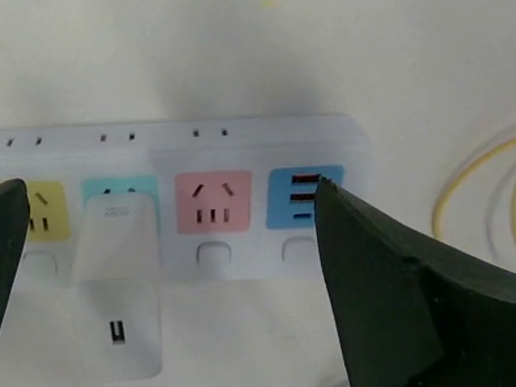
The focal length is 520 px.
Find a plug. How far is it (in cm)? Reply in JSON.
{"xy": [117, 255], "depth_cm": 19.5}
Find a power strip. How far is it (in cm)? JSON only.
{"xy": [231, 183], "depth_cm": 23.1}
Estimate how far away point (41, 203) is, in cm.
23.0
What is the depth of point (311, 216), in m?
0.240
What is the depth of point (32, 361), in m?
0.318
